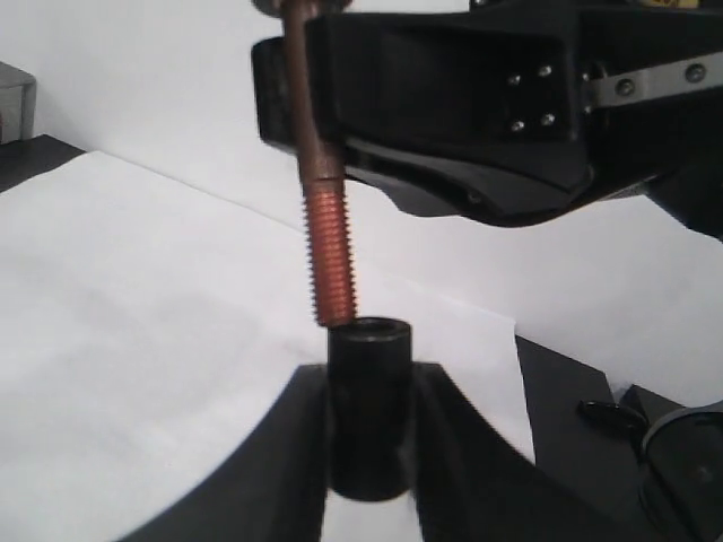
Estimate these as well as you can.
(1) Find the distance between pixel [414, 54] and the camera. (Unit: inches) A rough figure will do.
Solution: ~5 inches
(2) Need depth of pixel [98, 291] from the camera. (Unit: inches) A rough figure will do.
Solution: ~19 inches
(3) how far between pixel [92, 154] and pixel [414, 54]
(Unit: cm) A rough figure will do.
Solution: ~65 centimetres
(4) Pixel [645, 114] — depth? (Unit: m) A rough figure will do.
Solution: ~0.15 metres
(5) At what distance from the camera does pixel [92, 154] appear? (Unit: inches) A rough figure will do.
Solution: ~27 inches
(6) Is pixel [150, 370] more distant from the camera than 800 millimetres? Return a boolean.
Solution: False
